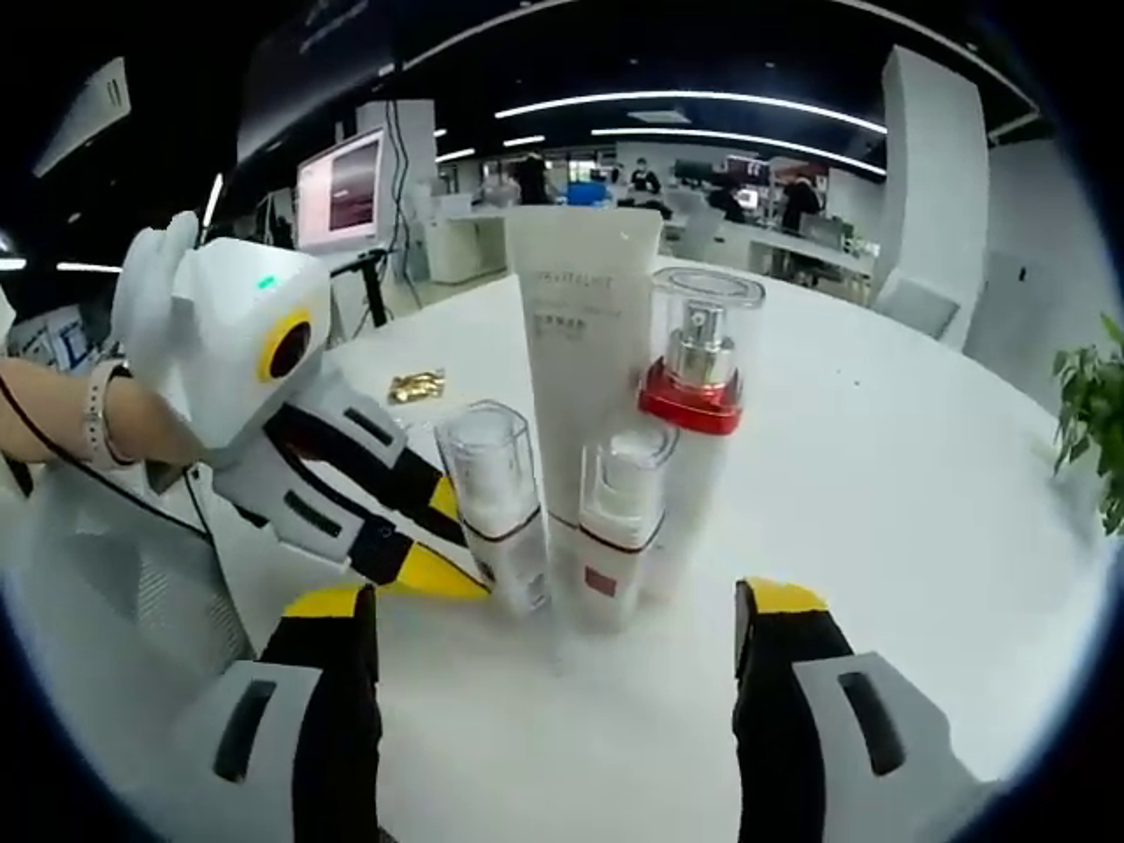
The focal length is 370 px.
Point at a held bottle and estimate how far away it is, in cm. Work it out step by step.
Pixel: (497, 511)
Edge pixels: (461, 519), (539, 498)
Apparent size = √((539 - 461)² + (519 - 498)²) = 81 px
Actual size ≈ 3.0 cm
Depth = focal length · actual size / apparent size = 370 · 3.0 / 81 = 13.7 cm
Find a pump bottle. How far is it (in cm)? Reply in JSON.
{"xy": [698, 422], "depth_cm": 11.9}
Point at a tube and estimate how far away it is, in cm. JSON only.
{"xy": [585, 334], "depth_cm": 13.7}
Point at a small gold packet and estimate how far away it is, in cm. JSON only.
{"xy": [415, 389], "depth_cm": 39.6}
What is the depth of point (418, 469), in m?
0.170
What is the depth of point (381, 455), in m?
0.161
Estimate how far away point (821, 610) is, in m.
0.067
